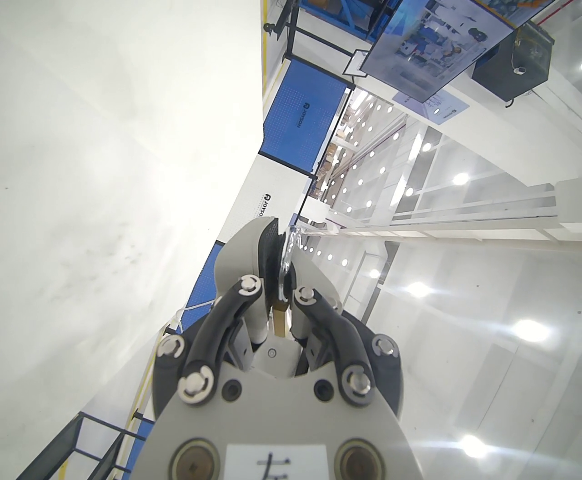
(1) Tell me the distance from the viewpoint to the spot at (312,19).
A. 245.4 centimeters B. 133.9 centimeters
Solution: A
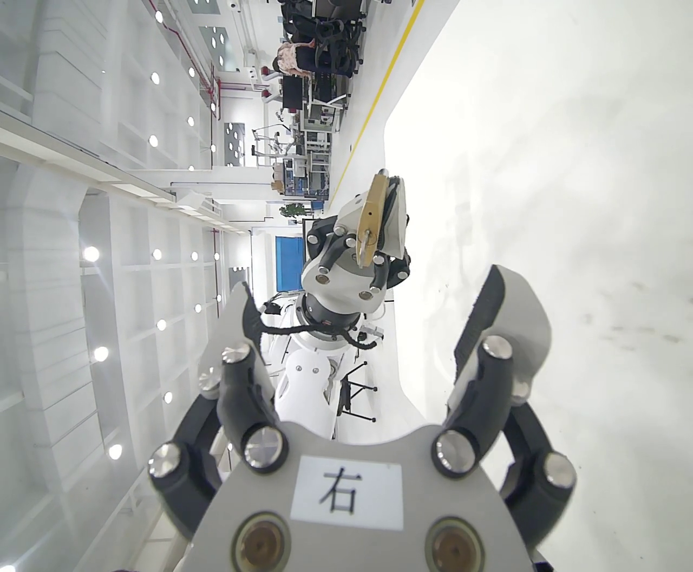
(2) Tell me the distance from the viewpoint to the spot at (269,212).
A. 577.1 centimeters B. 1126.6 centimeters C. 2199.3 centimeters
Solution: A
